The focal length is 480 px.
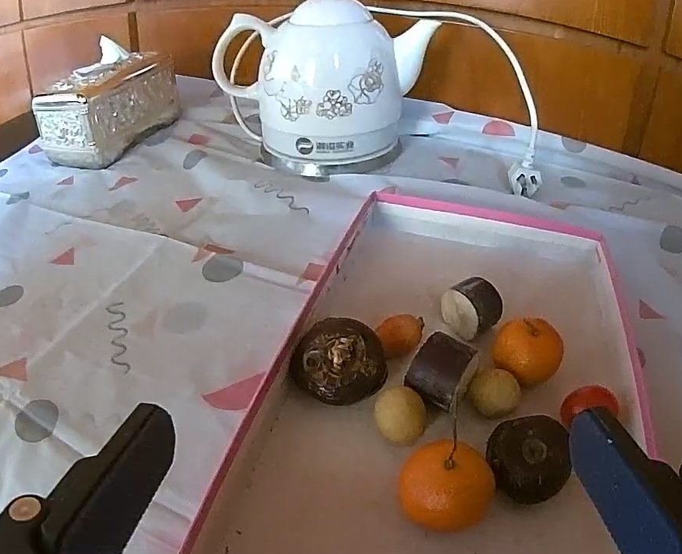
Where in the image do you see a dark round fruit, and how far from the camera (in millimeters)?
(527, 459), 187 millimeters

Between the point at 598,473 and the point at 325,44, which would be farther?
the point at 325,44

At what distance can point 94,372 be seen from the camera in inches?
10.06

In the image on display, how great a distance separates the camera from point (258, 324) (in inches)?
11.53

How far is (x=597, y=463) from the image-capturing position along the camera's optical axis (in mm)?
87

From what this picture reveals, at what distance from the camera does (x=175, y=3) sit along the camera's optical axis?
1.997ft

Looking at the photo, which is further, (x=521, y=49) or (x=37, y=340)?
(x=521, y=49)

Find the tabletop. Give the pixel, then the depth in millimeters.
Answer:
[81, 285], 324 millimeters

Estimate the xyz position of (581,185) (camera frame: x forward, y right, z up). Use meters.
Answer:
(0.461, 0.260, 0.098)

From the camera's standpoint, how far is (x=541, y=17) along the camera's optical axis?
17.52 inches

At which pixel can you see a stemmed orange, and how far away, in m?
[446, 484], 0.170 m

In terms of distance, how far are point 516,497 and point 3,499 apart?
0.26m

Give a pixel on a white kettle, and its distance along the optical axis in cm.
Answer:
[326,80], 40.6 cm

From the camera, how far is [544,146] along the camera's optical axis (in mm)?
492

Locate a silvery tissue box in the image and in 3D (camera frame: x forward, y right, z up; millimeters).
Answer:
(106,109), at (471, -271, 188)

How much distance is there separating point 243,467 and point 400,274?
178mm

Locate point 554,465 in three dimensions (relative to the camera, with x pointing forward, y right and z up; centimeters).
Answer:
(18.3, 9.3, -8.4)

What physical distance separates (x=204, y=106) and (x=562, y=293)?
20.84 inches

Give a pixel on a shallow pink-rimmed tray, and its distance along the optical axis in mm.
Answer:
[290, 347], 241 mm

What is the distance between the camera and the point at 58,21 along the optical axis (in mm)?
701

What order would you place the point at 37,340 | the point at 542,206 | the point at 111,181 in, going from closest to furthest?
1. the point at 37,340
2. the point at 542,206
3. the point at 111,181

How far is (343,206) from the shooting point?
396mm

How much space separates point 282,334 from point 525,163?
0.29 meters
